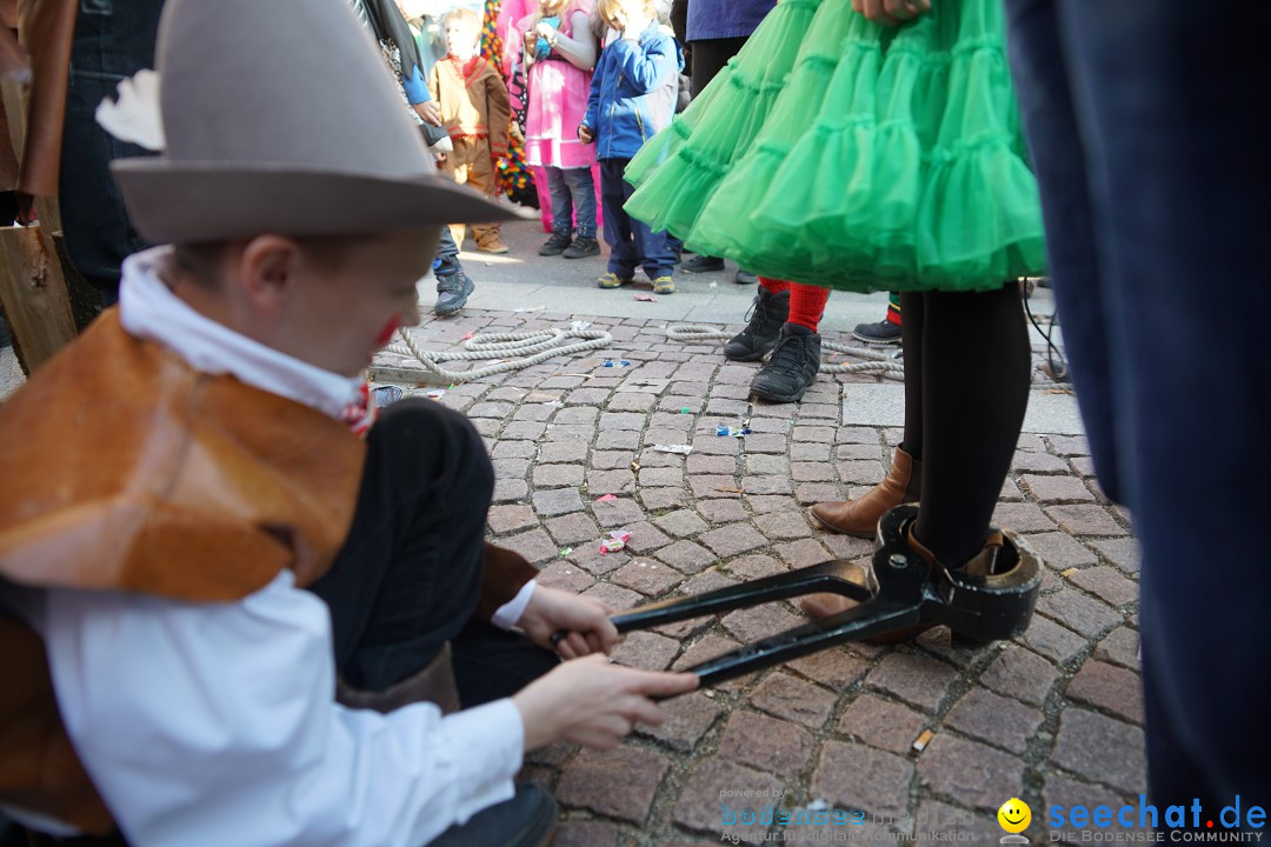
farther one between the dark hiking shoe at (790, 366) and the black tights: the dark hiking shoe
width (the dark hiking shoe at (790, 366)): 0.1 m
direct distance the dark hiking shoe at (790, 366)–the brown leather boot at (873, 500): 0.8 m
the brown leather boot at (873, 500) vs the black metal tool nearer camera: the black metal tool
